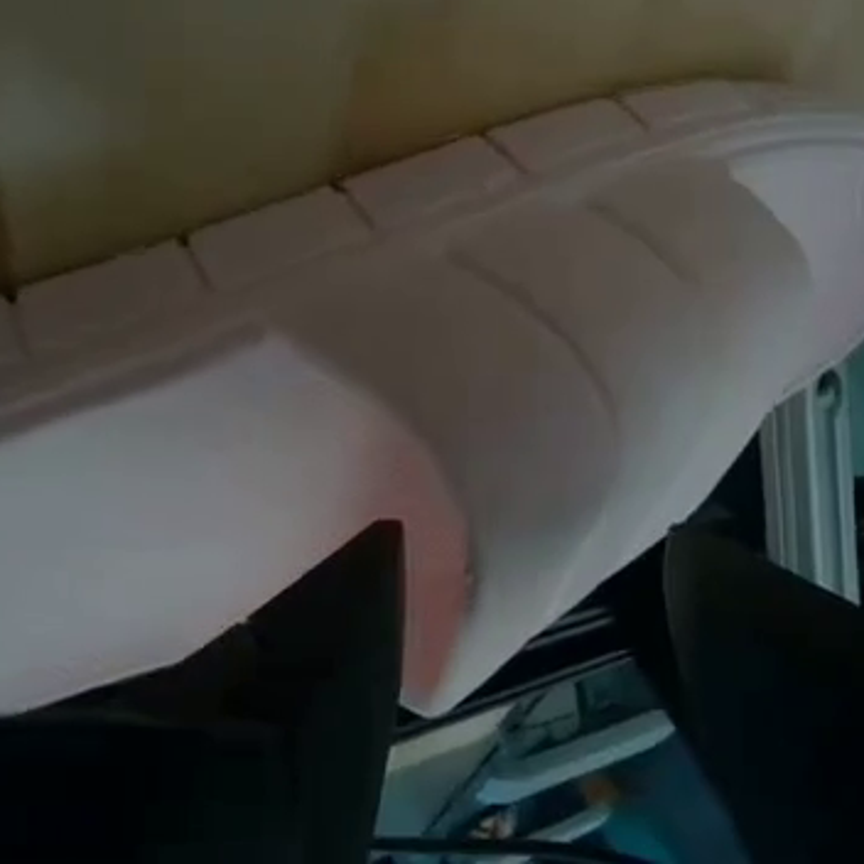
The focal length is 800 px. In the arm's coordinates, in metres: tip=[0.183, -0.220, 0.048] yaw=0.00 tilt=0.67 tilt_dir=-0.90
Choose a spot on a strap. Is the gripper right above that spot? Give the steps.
Strap: pixel (484, 472)
Going straight down, the gripper lands at: (378, 320)
Gap right in the image ≈ -0.005 m, ignoring height (the point only appears right of the landing spot because of the viewpoint)
Gap up in the image ≈ 0.015 m, ignoring height (the point only appears below the landing spot because of the viewpoint)
Image right, in the arm's axes = (cos(yaw), sin(yaw)) = (cos(0.00), sin(0.00)) = (1.000, 0.000)
Image up, in the arm's axes = (-sin(yaw), cos(yaw)) = (0.000, 1.000)
Move = gap right × image right + gap up × image up = -0.005 × (1.000, 0.000) + 0.015 × (0.000, 1.000) = (-0.005, 0.015) m
Target = tip + move = (0.183, -0.220) + (-0.005, 0.015) = (0.178, -0.205) m
Distance to move = √((-0.005)² + 0.015²) = 0.016 m
Lined up (within 0.02 m)? 0.016 < 0.02, so yes
